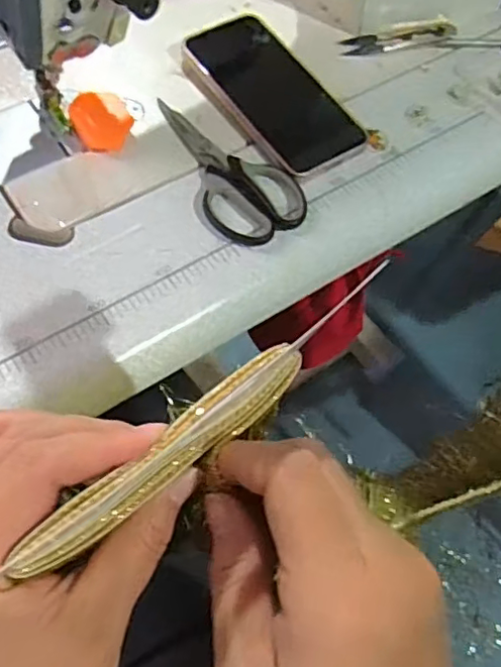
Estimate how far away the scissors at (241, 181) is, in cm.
43.7
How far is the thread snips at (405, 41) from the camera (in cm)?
50.9
